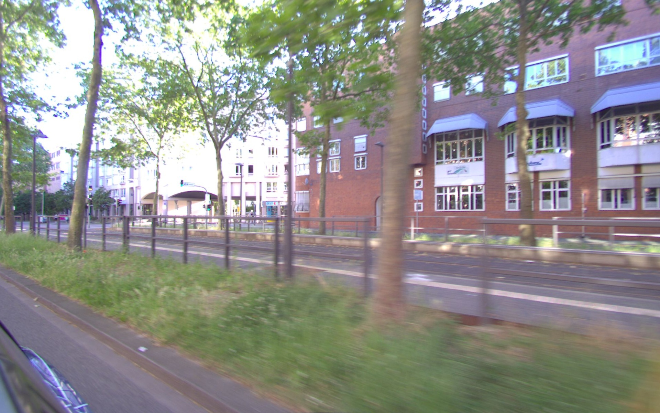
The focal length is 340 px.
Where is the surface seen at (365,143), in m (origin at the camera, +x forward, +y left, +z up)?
(33.96, -4.04, 5.97)

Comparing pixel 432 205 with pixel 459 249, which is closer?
pixel 459 249

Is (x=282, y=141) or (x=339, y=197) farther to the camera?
(x=282, y=141)

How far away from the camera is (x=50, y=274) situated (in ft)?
23.6

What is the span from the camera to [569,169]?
77.1 ft

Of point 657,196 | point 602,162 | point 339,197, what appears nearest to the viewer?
point 602,162

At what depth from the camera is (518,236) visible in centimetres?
2451

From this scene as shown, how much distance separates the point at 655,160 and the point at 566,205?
514cm

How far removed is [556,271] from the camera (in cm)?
823

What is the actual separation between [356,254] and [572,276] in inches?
251

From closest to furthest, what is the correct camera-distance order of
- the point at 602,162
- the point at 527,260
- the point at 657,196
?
the point at 527,260 → the point at 602,162 → the point at 657,196

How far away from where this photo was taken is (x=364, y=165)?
37890mm

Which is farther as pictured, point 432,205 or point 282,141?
point 282,141

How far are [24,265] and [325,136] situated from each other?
541 inches

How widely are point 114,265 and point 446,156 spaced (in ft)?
87.7

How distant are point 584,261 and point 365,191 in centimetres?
2457

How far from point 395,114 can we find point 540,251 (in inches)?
362

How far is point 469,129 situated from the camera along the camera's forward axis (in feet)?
91.1

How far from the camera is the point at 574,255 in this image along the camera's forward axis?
981 centimetres

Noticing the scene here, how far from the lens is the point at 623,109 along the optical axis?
21477 millimetres

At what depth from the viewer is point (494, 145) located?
26.5 m

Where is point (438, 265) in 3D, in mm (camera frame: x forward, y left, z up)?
(9206, -3062, -1560)

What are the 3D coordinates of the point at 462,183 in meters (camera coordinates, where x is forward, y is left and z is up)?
(27.86, -11.17, 1.73)
